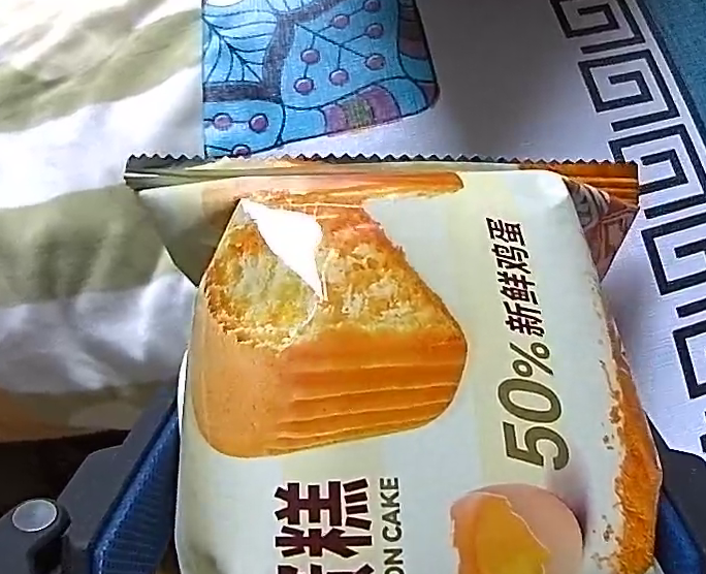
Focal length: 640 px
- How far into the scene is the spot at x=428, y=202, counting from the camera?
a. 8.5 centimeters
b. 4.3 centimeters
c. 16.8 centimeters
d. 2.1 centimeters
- a.
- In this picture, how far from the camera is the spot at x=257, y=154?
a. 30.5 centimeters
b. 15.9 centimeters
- b.
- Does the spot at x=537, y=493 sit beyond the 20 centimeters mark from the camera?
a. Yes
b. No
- b.
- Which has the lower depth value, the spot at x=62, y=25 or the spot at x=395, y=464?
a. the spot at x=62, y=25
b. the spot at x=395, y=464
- b.
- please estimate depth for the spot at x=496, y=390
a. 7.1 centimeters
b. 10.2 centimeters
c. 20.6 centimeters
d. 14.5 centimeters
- a.
